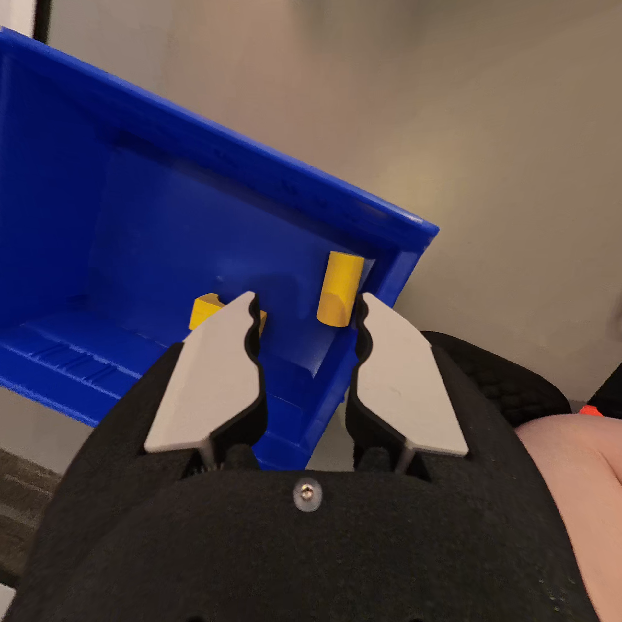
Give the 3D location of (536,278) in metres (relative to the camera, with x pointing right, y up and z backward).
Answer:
(0.197, 0.028, -0.228)

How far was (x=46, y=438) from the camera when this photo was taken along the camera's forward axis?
33.1 cm

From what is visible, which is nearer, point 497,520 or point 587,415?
point 497,520

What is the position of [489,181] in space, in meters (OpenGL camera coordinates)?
(0.146, 0.106, -0.214)

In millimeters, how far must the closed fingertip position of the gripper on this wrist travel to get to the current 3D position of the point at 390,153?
158

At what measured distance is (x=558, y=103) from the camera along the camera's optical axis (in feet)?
0.646

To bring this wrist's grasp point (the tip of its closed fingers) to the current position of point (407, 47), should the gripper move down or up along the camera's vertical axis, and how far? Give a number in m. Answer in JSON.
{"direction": "up", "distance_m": 0.192}

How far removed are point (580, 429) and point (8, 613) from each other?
1.022 feet

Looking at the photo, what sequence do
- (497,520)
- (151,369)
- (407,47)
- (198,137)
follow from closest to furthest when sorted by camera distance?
(497,520) → (151,369) → (198,137) → (407,47)

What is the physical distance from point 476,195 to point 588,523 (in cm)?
23.9

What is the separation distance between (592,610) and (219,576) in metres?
0.058

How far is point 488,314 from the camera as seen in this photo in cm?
24.0

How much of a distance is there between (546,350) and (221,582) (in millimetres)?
308

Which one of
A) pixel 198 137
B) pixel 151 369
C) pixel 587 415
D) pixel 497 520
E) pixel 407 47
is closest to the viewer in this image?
pixel 497 520

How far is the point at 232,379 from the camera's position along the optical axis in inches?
3.07

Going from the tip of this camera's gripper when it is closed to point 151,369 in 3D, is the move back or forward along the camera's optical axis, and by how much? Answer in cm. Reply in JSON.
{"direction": "back", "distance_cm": 6.4}

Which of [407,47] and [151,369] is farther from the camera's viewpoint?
[407,47]

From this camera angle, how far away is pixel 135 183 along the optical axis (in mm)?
242

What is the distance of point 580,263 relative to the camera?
0.727ft

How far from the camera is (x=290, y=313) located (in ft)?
0.845

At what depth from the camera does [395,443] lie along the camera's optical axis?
0.064 m

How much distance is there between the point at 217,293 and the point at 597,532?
1.069ft

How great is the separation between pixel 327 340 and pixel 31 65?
278mm

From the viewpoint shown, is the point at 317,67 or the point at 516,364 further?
the point at 516,364

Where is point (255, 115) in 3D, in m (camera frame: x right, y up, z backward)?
(-0.047, 0.165, -0.220)

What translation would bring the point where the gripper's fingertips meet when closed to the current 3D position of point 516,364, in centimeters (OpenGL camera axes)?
(19.3, -5.8, -10.0)

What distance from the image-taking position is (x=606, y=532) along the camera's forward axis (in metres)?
0.161
